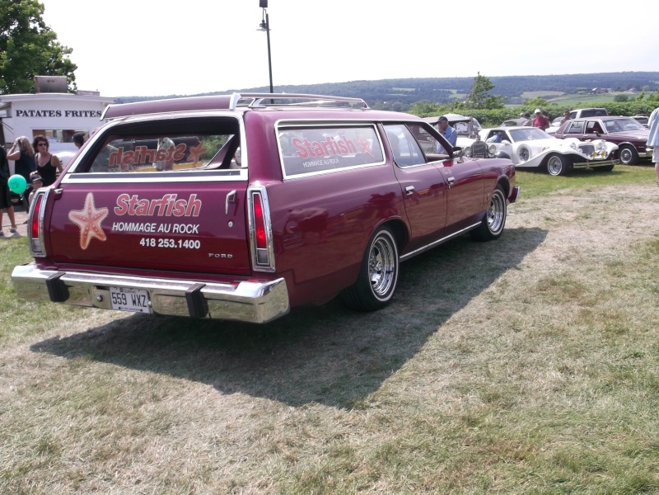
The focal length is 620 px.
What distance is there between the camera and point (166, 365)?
4254 mm

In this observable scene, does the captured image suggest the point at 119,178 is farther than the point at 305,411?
Yes

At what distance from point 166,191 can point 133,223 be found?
1.05 feet

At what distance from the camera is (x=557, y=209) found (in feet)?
32.1

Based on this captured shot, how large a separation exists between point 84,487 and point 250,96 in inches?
111

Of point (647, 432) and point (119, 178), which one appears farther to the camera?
point (119, 178)

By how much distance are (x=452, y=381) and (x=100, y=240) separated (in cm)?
256

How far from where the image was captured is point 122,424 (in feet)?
11.3

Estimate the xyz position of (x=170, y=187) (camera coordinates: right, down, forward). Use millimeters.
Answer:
(-1057, -398, 4164)

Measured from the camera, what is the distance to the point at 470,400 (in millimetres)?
3498

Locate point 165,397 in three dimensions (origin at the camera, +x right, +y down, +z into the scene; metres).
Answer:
(-0.99, 0.90, 3.77)

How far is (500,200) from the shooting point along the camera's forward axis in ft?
25.5

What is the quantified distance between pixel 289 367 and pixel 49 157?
6571mm

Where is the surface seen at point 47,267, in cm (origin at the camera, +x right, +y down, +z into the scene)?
(-207, 15, 459)

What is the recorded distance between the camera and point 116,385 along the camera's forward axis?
3.95 meters

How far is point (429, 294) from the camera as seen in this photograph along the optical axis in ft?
18.5

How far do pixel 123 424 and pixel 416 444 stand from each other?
62.9 inches

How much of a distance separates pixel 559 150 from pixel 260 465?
13.8 meters

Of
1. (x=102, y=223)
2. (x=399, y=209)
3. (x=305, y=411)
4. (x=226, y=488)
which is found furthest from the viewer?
(x=399, y=209)

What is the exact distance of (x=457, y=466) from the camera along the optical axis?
287 cm

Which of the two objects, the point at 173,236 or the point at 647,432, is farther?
the point at 173,236

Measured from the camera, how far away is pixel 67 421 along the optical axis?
11.4 ft

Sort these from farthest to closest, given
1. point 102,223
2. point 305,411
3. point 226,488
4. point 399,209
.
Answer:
point 399,209, point 102,223, point 305,411, point 226,488
